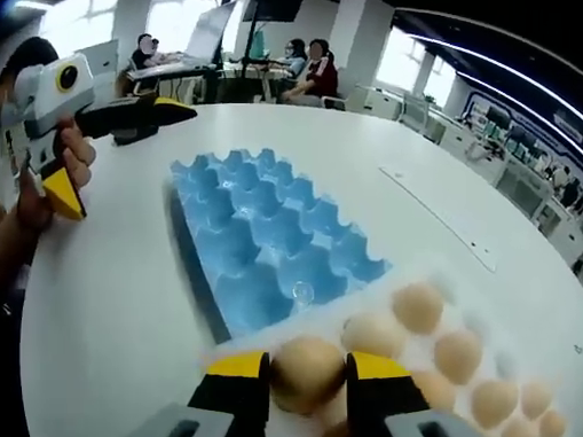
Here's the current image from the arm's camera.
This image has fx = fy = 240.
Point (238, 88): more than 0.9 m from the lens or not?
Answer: yes
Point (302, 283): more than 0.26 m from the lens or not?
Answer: no
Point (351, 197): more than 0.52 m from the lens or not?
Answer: no
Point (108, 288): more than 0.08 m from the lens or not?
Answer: yes
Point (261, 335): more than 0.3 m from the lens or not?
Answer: no
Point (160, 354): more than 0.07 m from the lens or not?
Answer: yes
